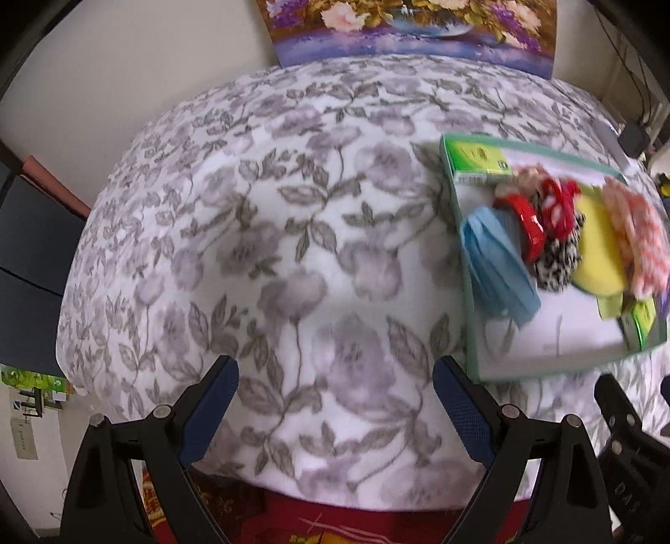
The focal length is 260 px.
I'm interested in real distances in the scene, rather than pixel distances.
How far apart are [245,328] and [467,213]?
233mm

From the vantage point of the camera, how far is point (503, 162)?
19.1 cm

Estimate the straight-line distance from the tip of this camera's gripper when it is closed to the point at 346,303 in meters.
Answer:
0.085

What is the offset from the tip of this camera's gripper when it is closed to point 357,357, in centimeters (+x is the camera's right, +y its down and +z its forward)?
(1.9, 2.0, 6.5)

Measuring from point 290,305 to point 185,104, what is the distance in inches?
25.05

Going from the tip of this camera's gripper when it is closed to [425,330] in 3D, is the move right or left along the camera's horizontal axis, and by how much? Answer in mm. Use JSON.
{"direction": "right", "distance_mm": 72}

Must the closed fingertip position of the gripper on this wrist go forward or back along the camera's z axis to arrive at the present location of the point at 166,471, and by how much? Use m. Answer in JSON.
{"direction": "back", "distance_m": 0.088}

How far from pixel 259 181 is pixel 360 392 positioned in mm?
250

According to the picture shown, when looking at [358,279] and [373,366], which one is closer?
[373,366]

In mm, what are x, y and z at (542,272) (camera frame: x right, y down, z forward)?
(172, -12, 160)

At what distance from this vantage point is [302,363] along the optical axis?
0.203 metres

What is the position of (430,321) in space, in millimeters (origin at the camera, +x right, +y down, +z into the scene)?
(76, 27, 192)

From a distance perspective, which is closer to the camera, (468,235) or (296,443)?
(468,235)

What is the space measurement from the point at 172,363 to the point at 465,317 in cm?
29.0

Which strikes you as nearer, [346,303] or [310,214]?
[346,303]

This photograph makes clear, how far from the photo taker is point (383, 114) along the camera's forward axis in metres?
0.274

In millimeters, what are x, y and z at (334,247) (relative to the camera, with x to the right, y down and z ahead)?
(0, -36, 230)

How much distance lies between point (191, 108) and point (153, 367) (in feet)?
1.844

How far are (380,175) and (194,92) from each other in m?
0.617

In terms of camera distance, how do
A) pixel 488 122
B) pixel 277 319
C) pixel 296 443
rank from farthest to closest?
pixel 488 122 > pixel 277 319 > pixel 296 443

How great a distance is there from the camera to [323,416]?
0.609 ft

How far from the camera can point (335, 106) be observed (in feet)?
0.977

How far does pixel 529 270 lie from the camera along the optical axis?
0.176m

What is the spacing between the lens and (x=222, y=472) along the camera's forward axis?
0.183 m

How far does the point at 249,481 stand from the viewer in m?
0.176

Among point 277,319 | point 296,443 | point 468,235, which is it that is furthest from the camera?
point 277,319

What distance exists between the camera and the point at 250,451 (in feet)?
0.608
